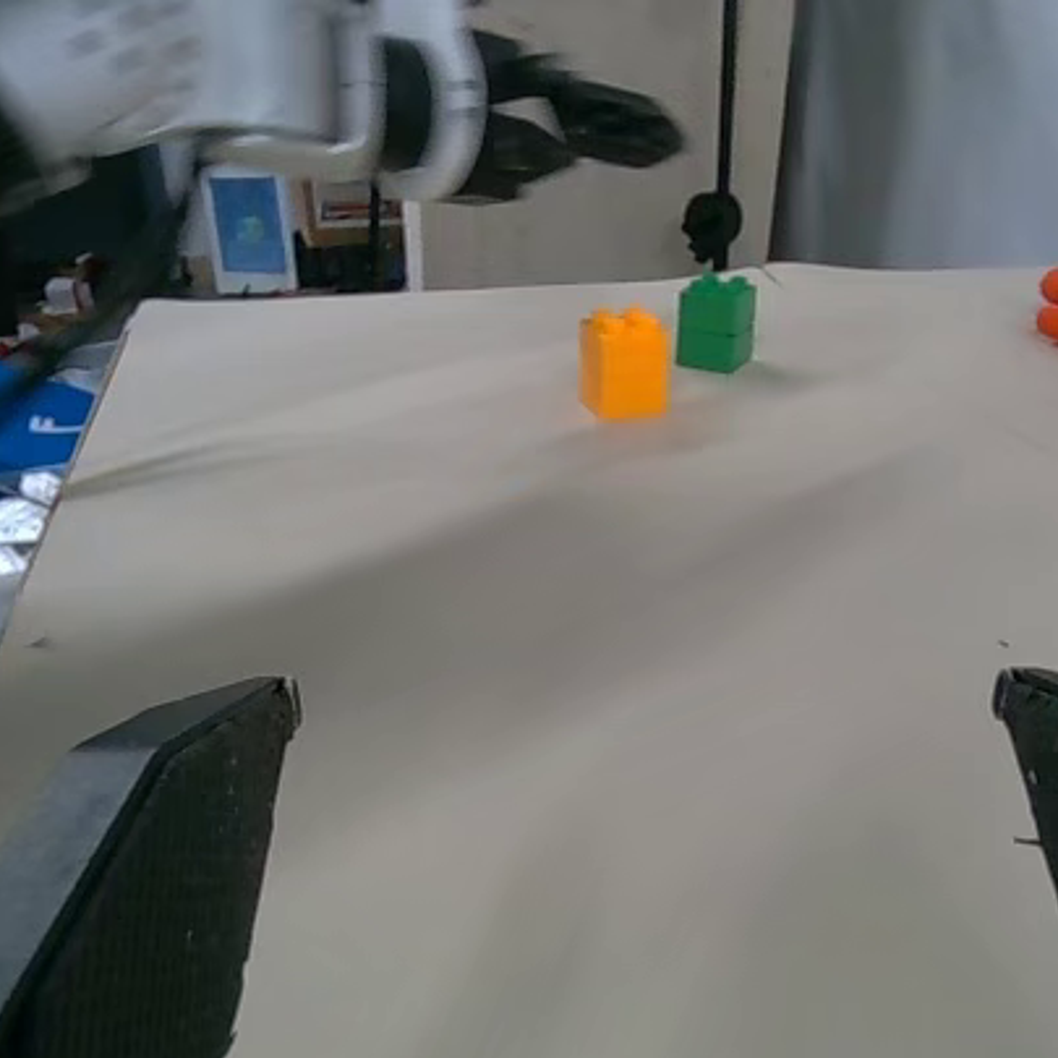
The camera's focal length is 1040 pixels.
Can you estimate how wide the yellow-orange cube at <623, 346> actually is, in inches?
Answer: 1.6in.
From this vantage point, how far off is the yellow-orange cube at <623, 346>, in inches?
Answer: 17.8in.
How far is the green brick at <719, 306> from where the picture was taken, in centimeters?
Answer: 52.0cm.
